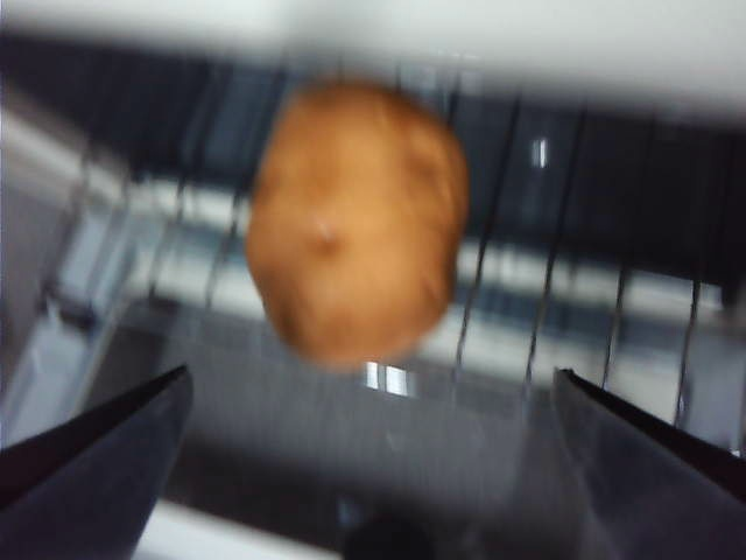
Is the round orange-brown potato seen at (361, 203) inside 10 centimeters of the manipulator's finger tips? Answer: yes
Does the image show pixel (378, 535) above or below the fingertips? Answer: below
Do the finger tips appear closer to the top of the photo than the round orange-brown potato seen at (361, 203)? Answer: no
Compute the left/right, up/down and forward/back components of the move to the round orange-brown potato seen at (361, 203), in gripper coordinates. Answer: 0.5 centimeters left, 4.1 centimeters up, 1.9 centimeters forward
